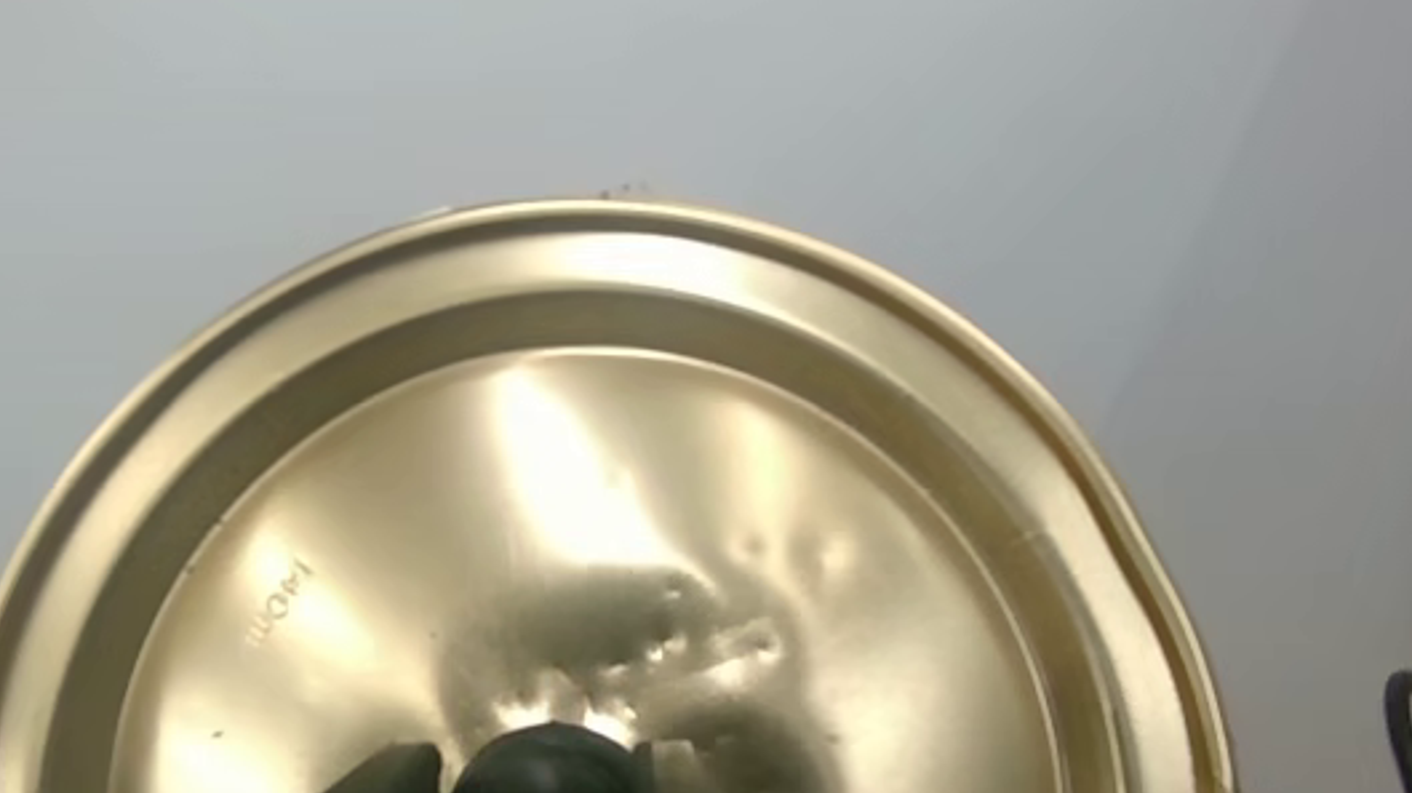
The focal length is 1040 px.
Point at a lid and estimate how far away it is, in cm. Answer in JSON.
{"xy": [633, 471], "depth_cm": 14.7}
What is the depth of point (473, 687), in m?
0.145
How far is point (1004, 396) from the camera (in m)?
0.137
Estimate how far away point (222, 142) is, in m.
0.426
